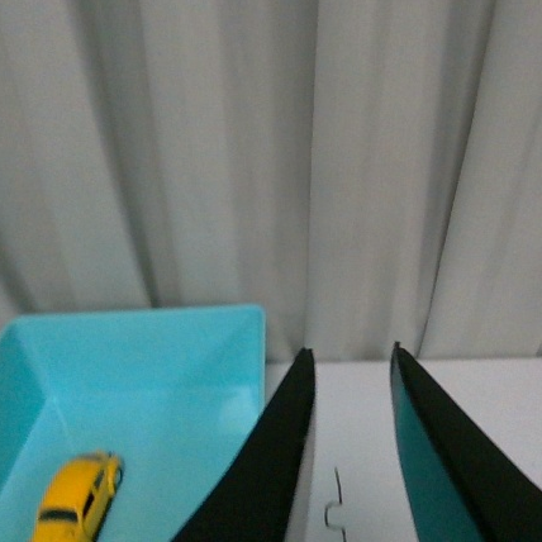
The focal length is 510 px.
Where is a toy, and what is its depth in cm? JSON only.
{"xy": [74, 500], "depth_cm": 38.0}
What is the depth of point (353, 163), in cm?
41.5
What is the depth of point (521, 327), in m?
0.529
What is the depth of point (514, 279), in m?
0.485
